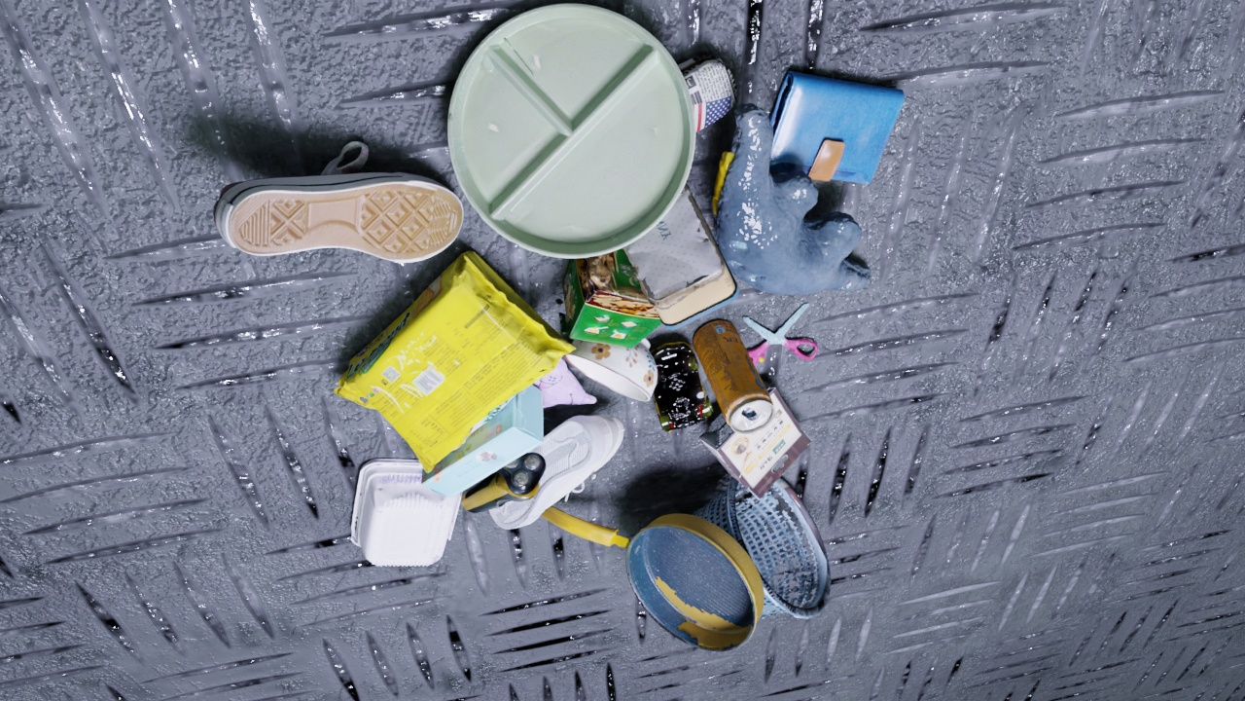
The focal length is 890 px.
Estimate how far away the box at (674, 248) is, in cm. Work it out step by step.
Edge pixels: (679, 196), (730, 299)
Physical span across the line of sight: about 11.4 cm
Span in the image = sqrt((730 - 679)^2 + (299 - 196)^2) = 115 px
Distance from the camera = focal length * physical span / span in the image = 890 * 11.4 / 115 = 88.2 cm
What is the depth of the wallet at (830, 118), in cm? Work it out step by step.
Edge pixels: (770, 116), (889, 136)
Physical span across the line of sight: about 12.6 cm
Span in the image = sqrt((889 - 770)^2 + (136 - 116)^2) = 121 px
Distance from the camera = focal length * physical span / span in the image = 890 * 12.6 / 121 = 92.7 cm
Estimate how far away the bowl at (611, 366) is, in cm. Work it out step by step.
Edge pixels: (568, 364), (656, 364)
Physical span across the line of sight: about 10.3 cm
Span in the image = 656 - 568 = 88 px
Distance from the camera = focal length * physical span / span in the image = 890 * 10.3 / 88 = 104.2 cm
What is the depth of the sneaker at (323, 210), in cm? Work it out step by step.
Edge pixels: (217, 198), (462, 212)
Physical span across the line of sight: about 23.1 cm
Span in the image = sqrt((462 - 217)^2 + (212 - 198)^2) = 245 px
Distance from the camera = focal length * physical span / span in the image = 890 * 23.1 / 245 = 83.9 cm
